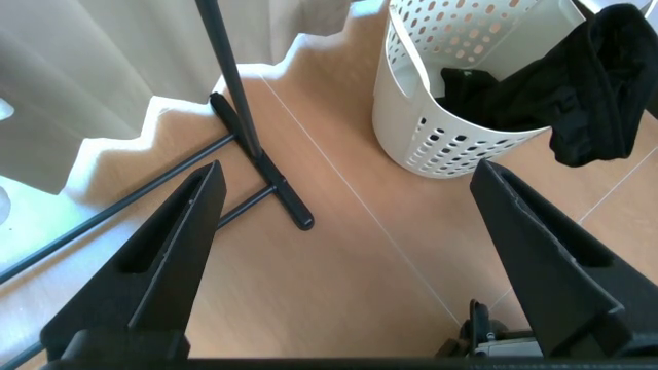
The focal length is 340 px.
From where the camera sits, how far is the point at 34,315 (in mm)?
689

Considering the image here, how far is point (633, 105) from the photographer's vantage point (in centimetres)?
53.2

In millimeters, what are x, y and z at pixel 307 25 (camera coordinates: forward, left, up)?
(869, 47, 416)

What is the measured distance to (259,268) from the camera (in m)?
0.743

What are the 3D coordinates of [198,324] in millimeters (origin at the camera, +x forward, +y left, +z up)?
(703, 267, -290)

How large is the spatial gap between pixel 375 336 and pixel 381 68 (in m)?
0.544

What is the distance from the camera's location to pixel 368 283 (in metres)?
0.747

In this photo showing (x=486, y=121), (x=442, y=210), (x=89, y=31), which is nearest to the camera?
(x=89, y=31)

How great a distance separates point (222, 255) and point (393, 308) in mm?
393

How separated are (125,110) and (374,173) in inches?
22.57

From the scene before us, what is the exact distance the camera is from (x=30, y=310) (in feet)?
2.268

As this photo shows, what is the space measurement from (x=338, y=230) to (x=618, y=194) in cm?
72.0

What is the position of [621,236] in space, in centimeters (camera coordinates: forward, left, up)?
(81.1, -71.8, -12.4)

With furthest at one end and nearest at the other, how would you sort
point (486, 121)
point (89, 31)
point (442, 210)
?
1. point (442, 210)
2. point (486, 121)
3. point (89, 31)

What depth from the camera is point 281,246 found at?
76.0cm

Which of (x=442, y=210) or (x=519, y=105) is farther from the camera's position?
(x=442, y=210)

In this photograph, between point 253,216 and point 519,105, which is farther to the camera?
point 253,216

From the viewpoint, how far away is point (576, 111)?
507 mm

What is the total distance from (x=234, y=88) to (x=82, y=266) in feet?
1.808

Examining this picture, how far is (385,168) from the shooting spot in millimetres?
832

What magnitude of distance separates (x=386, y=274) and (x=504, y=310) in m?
0.274

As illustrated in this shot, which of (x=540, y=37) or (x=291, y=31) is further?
(x=291, y=31)

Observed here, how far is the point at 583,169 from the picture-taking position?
2.830 feet
